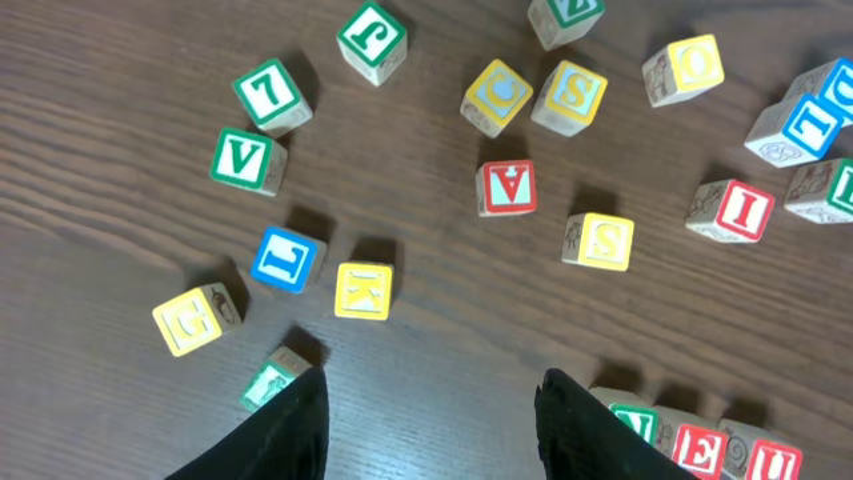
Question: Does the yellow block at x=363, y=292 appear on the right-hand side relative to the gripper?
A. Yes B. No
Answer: B

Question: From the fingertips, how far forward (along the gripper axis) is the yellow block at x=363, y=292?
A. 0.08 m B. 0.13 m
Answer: B

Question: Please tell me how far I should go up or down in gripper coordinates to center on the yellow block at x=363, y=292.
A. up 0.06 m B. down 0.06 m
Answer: B

